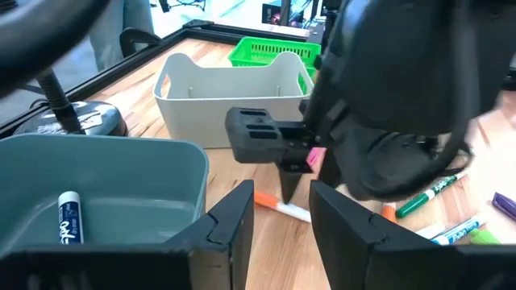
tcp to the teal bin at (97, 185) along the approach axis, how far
Approximately 146 mm.
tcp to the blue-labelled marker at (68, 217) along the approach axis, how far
Approximately 107 mm.
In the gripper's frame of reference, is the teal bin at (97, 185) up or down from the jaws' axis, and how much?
Down: 76 mm.
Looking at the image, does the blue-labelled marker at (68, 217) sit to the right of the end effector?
No.
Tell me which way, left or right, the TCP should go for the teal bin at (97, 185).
Left.
